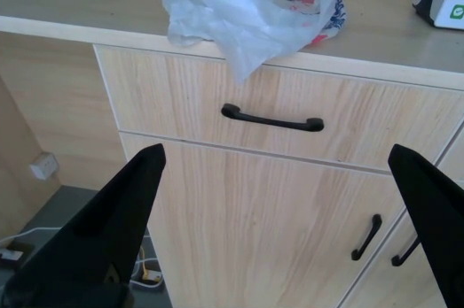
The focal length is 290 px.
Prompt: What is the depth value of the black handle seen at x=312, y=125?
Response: about 35.3cm

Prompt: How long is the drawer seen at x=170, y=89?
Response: about 43.2cm

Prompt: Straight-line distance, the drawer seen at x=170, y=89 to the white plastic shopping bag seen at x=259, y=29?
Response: about 14.7cm

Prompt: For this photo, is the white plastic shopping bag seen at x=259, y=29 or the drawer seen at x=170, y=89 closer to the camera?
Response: the white plastic shopping bag

